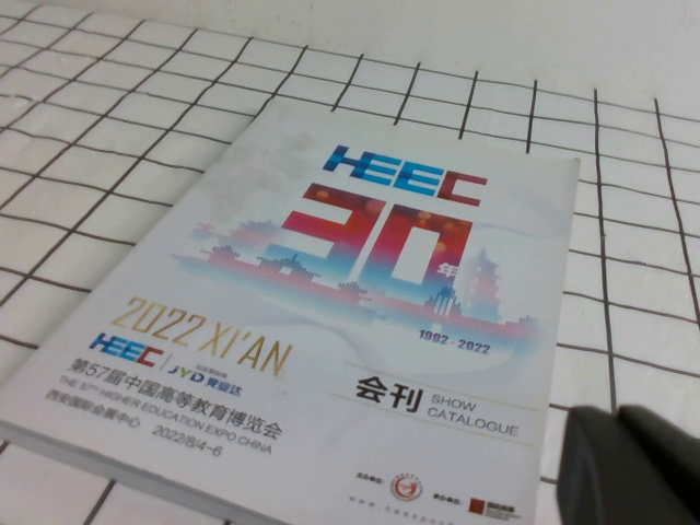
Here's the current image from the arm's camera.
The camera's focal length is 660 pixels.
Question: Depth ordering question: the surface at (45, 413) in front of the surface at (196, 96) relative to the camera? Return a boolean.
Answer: True

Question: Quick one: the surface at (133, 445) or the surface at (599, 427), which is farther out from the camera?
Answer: The surface at (133, 445)

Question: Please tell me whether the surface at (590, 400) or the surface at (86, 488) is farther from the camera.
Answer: The surface at (590, 400)

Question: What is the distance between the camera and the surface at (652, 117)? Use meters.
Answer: Approximately 0.515 m

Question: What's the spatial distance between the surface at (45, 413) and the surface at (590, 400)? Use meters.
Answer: Approximately 0.233 m

